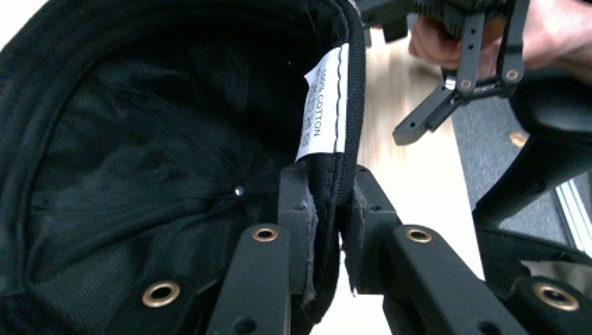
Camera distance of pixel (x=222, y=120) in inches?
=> Estimated at 7.8 inches.
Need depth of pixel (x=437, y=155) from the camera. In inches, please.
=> I'd say 9.7 inches.
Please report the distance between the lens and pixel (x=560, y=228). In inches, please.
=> Pixel (x=560, y=228) sits about 40.9 inches away.
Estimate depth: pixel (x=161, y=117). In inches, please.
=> That's 7.6 inches.
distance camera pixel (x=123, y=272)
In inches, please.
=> 6.1 inches.
